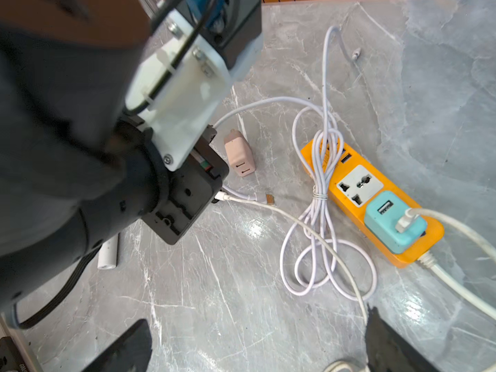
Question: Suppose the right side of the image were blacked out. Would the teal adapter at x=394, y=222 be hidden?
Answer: Yes

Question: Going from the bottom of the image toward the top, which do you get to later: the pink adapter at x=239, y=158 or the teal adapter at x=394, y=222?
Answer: The pink adapter

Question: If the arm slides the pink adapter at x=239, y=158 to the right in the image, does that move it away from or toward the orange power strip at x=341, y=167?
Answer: Toward

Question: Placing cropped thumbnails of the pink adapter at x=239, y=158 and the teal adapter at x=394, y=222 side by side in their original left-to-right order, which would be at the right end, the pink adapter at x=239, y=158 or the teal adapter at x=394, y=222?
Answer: The teal adapter

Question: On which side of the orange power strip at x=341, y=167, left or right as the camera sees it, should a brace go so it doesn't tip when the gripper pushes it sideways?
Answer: Right

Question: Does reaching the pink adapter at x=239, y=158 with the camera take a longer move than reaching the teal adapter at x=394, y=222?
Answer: Yes

